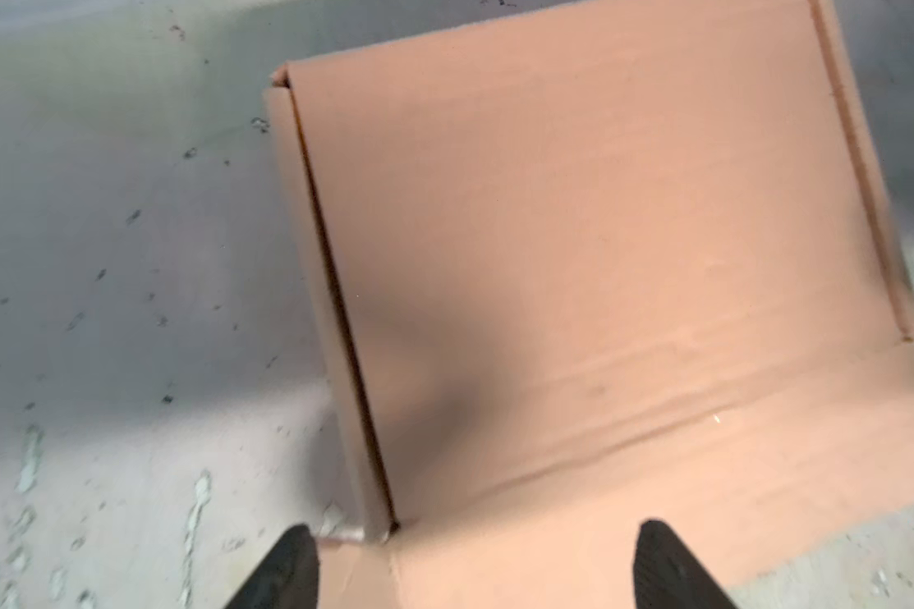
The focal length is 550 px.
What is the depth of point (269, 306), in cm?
16.4
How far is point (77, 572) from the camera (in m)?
0.15
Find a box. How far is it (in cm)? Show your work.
Pixel: (617, 314)
Edges: (331, 382), (902, 262)
Span in pixels = sqrt((902 - 331)^2 + (382 - 262)^2) = 583 px
Physical span ≈ 15.2 cm
Distance = focal length * physical span / span in pixels = 550 * 15.2 / 583 = 14.3 cm
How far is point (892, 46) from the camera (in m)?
0.21
